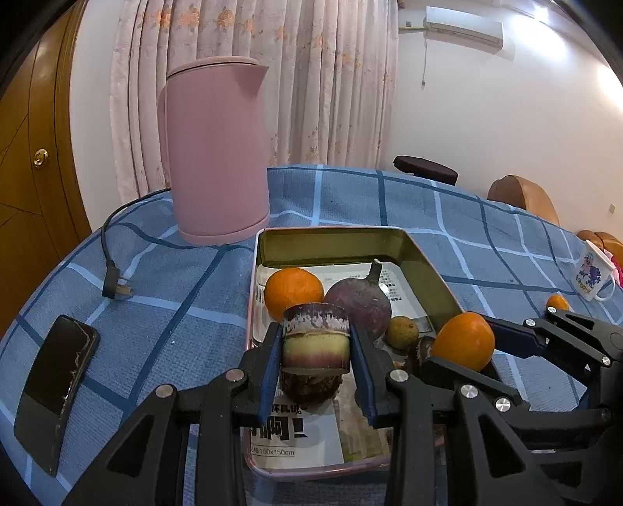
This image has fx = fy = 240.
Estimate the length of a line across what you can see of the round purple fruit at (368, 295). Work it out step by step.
Physical size ≈ 4.0 cm
Opposite edges: (348, 278), (391, 314)
Apparent size = √((391 − 348)² + (314 − 278)²) = 56 px
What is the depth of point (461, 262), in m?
0.281
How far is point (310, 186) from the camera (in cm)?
37.0
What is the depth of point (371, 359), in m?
0.087
